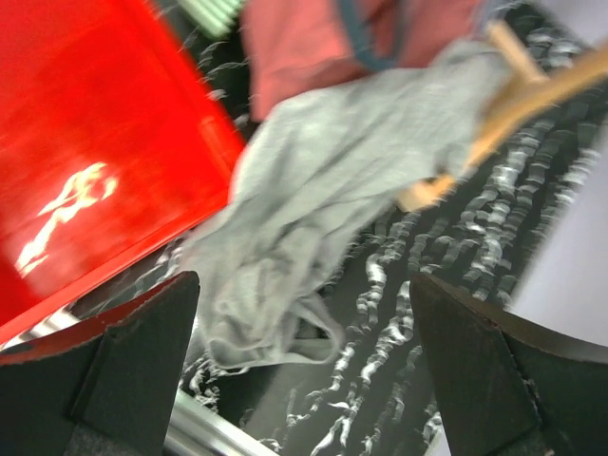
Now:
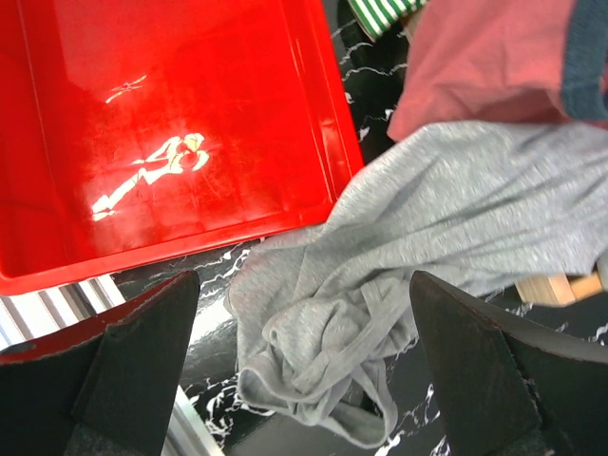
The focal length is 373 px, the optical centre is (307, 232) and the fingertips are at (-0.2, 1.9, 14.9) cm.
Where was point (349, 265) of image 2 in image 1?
[266, 230]
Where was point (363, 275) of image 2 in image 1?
[278, 234]
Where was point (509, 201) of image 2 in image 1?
[359, 140]
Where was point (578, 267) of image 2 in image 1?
[425, 172]
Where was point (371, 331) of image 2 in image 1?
[296, 272]
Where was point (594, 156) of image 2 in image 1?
[403, 89]
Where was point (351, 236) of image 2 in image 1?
[257, 206]
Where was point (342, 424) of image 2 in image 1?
[304, 354]
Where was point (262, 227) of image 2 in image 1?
[182, 224]
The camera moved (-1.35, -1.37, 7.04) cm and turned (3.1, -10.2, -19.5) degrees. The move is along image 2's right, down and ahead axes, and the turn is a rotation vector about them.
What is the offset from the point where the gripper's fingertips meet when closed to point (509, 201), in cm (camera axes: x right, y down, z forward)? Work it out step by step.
Match in image 1: (359, 140)
Lens distortion: small
Without the rotation = (359, 140) rotated by (-3.1, 10.2, 19.5) degrees = (453, 192)
Disparity in x = 453 − 509 = -56 px
Pixels from centre = 453 − 307 = 146 px
Depth = (focal length × move right − pixels from centre × move ahead) ÷ disparity = (373 × (-1.35) − 146 × 7.04) ÷ (-56) = (-503.55 − 1027.84) ÷ (-56) = -1531.39 ÷ (-56) = 27.3 cm
Right of the camera = (x − centre x) × depth ÷ focal length = (509 − 307) × 27.3 ÷ 373 = 14.8 cm
Down from the camera = (y − centre y) × depth ÷ focal length = (201 − 232) × 27.3 ÷ 373 = -2.3 cm
From the fingertips = (right, down, depth) − fingertips = (14.8, -2.3, 27.3) − (-0.2, 1.9, 14.9) = (15.0, -4.2, 12.4) cm
Between the fingers? no
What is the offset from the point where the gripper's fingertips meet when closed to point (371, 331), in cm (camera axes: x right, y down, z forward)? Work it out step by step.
Match in image 1: (296, 272)
Lens distortion: small
Without the rotation = (296, 272) rotated by (-3.1, 10.2, 19.5) degrees = (345, 298)
Disparity in y = 298 − 331 = -33 px
Pixels from centre = 298 − 232 = 66 px
Depth = (focal length × move down − pixels from centre × move ahead) ÷ disparity = (373 × (-1.37) − 66 × 7.04) ÷ (-33) = (-511.01 − 464.64) ÷ (-33) = -975.65 ÷ (-33) = 29.6 cm
Right of the camera = (x − centre x) × depth ÷ focal length = (371 − 307) × 29.6 ÷ 373 = 5.1 cm
Down from the camera = (y − centre y) × depth ÷ focal length = (331 − 232) × 29.6 ÷ 373 = 7.9 cm
From the fingertips = (right, down, depth) − fingertips = (5.1, 7.9, 29.6) − (-0.2, 1.9, 14.9) = (5.3, 6.0, 14.7) cm
Between the fingers? no
